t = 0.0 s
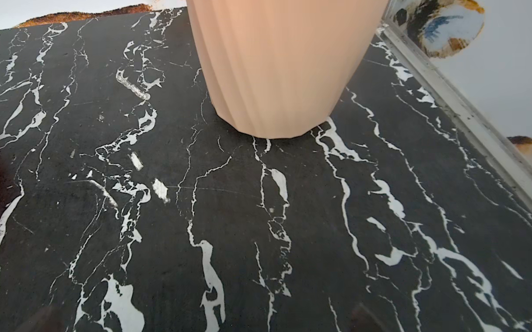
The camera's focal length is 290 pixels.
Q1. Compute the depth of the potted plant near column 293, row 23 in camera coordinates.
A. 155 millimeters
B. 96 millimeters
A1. A

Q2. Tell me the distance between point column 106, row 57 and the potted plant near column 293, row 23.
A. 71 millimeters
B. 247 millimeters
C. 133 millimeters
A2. B

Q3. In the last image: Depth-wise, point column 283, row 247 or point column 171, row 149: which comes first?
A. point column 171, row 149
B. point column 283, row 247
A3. B

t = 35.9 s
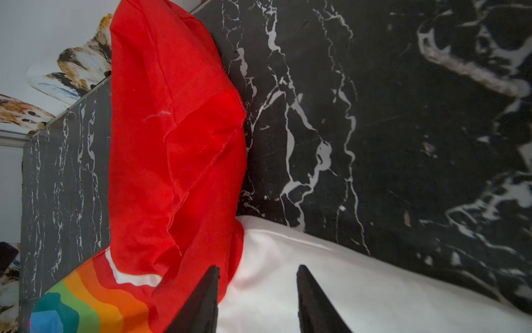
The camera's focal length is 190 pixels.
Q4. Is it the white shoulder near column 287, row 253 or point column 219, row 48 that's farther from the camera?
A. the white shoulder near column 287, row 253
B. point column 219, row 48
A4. B

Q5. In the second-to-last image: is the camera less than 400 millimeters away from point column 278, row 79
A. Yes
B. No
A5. A

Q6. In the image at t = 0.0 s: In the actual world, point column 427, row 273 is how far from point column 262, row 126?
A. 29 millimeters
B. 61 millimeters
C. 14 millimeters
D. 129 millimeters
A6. D

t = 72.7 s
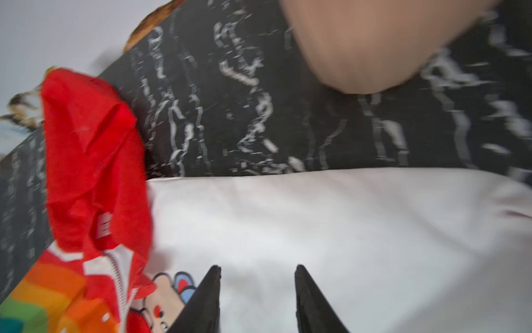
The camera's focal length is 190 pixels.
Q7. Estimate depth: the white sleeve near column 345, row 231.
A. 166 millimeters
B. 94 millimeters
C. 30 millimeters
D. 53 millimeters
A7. A

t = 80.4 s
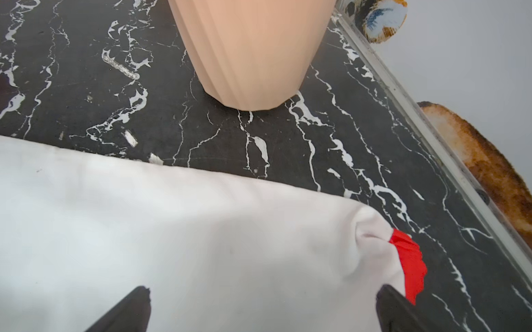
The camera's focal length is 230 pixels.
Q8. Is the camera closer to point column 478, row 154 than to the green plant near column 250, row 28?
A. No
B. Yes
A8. A

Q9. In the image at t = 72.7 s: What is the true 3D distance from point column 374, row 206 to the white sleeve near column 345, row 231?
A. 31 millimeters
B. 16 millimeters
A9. A

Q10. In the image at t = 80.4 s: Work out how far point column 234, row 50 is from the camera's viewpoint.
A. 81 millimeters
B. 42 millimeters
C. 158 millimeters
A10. C

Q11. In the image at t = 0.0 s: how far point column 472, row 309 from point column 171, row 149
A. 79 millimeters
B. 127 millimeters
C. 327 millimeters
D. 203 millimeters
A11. D

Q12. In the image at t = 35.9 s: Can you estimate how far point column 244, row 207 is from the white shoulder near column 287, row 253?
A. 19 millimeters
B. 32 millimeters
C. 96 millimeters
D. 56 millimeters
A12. D

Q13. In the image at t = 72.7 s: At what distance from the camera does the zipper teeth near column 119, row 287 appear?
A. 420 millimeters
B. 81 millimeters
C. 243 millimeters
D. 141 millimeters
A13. C

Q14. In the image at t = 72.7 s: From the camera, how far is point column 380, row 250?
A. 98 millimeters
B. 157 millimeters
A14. B

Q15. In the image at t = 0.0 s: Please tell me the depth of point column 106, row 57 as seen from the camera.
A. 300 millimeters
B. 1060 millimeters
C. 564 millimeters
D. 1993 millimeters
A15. A

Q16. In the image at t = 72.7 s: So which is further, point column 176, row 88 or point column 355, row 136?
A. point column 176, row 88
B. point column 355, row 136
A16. A

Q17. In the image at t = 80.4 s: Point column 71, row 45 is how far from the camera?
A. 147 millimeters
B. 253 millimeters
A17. B

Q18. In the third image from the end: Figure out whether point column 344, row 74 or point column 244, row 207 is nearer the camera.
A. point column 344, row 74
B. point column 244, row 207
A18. A

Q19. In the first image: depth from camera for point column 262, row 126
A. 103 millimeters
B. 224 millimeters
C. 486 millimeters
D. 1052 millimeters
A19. B

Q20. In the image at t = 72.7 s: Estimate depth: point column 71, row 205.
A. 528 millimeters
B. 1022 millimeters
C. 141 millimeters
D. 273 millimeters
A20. D

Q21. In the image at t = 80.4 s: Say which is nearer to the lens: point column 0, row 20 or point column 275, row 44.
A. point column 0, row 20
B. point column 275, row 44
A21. B

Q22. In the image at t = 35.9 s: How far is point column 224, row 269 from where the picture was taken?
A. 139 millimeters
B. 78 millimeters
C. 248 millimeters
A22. A

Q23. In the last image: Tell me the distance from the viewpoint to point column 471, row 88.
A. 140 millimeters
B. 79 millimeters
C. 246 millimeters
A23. C

